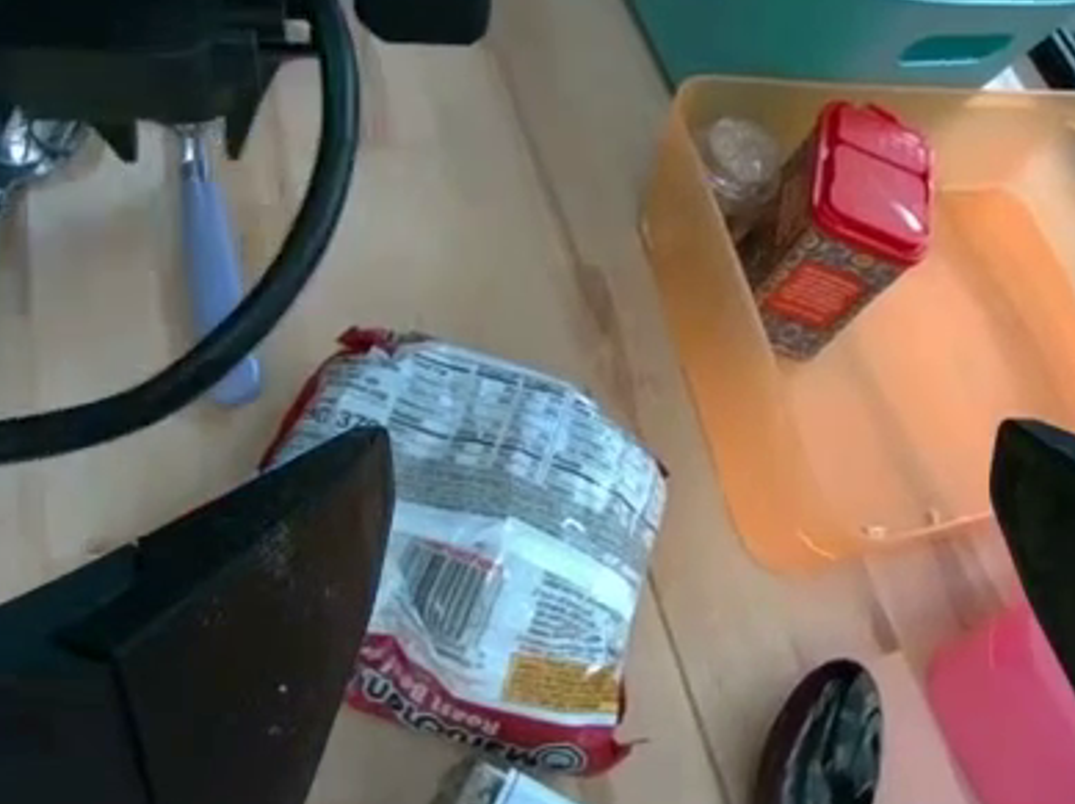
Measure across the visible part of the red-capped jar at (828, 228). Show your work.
True span ≈ 5.4 cm
Endpoints: (777, 194), (896, 273)
Span in pixels = sqrt((896 - 777)^2 + (273 - 194)^2) = 143 px
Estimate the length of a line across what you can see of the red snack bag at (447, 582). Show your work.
True span ≈ 10.9 cm
Endpoints: (426, 729), (482, 355)
Span in pixels = sqrt((482 - 426)^2 + (729 - 355)^2) = 378 px
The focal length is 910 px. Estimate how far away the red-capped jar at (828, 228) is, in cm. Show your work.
Depth = focal length * true span / span in pixels = 910 * 5.4 / 143 = 34.4 cm
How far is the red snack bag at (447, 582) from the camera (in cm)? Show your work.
Depth = focal length * true span / span in pixels = 910 * 10.9 / 378 = 26.2 cm
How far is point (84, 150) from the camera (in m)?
0.318
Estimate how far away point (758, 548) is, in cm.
32.2
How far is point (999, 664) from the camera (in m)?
0.302
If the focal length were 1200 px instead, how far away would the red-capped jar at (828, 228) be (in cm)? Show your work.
Depth = focal length * true span / span in pixels = 1200 * 5.4 / 143 = 45.3 cm
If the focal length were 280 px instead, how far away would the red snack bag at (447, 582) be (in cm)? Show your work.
Depth = focal length * true span / span in pixels = 280 * 10.9 / 378 = 8.1 cm
